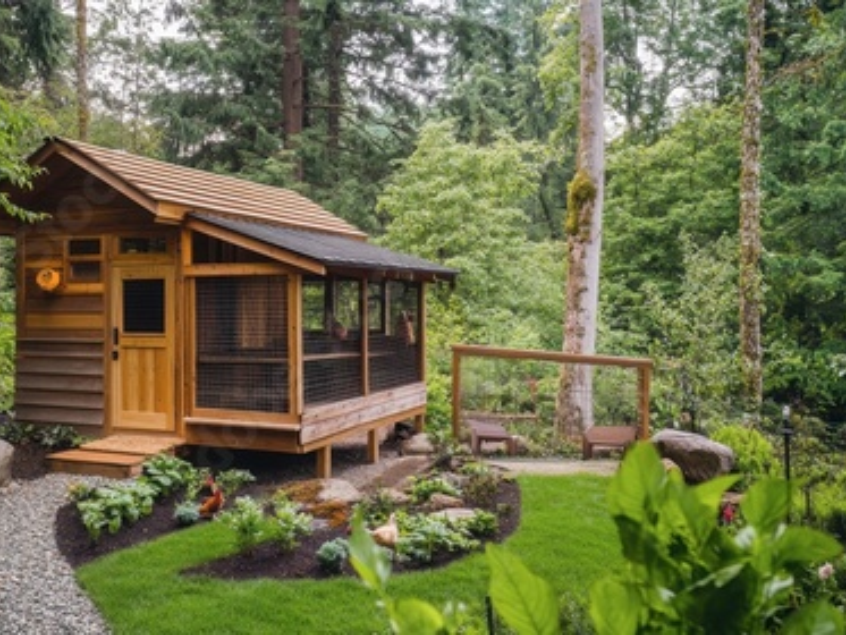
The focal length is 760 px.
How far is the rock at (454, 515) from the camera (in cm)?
624.6
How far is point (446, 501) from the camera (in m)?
6.672
